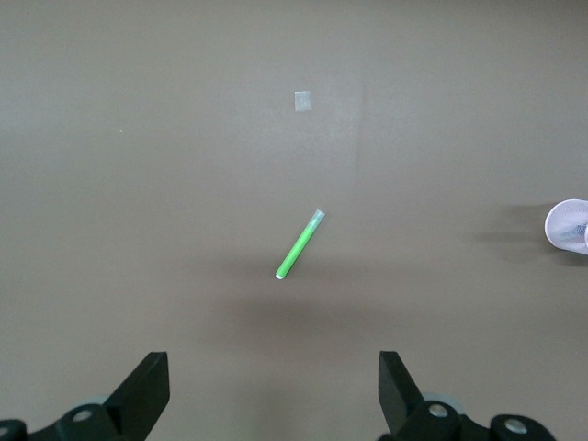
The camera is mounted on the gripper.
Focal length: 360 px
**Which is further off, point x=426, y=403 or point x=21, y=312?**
point x=21, y=312

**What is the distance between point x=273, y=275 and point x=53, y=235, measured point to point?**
approx. 39.1 cm

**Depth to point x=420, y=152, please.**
approx. 55.9 cm

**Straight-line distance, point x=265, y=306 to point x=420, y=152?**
approx. 35.7 cm

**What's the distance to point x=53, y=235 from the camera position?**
approx. 61.6 cm

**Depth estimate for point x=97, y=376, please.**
approx. 64.3 cm

